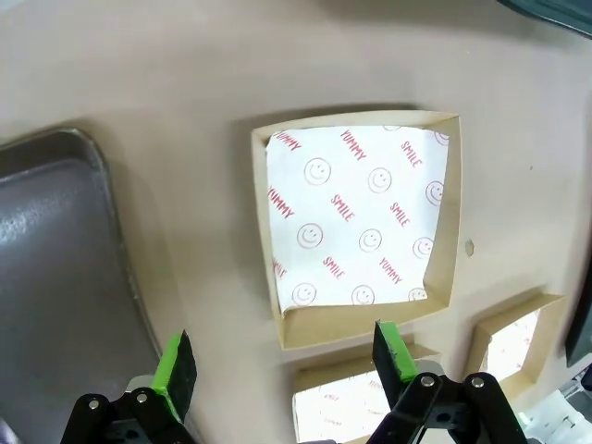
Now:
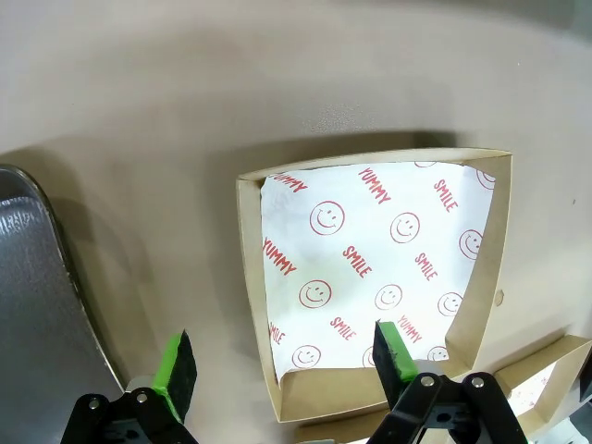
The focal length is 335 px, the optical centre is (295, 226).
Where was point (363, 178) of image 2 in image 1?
[344, 139]
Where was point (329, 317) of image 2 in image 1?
[322, 257]
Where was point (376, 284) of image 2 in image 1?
[358, 228]
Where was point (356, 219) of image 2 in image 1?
[340, 172]
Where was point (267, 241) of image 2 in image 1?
[271, 189]
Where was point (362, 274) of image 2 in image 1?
[347, 218]
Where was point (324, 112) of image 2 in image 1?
[312, 90]
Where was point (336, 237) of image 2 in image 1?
[324, 187]
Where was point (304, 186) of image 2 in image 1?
[299, 145]
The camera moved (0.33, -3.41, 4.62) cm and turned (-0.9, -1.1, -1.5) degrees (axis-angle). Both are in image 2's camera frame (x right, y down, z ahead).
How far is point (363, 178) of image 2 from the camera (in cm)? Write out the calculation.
Match in image 1: (344, 139)
Lens distortion: small
With the camera's turn undone = (344, 139) rotated by (0.9, 1.1, 1.5) degrees = (353, 134)
Parallax in y = 134 - 178 = -44 px
Pixels from centre = 134 - 226 = -92 px
Depth = (focal length * move down - pixels from centre * move ahead) / parallax = (335 * (-3.41) - (-92) * 4.62) / (-44) = (-1142.35 - (-425.04)) / (-44) = -717.31 / (-44) = 16.3 cm
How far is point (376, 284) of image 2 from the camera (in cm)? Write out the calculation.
Match in image 1: (358, 228)
Lens distortion: small
With the camera's turn undone = (358, 228) rotated by (0.9, 1.1, 1.5) degrees = (365, 224)
Parallax in y = 224 - 284 = -60 px
Pixels from centre = 224 - 226 = -2 px
Depth = (focal length * move down - pixels from centre * move ahead) / parallax = (335 * (-3.41) - (-2) * 4.62) / (-60) = (-1142.35 - (-9.24)) / (-60) = -1133.11 / (-60) = 18.9 cm
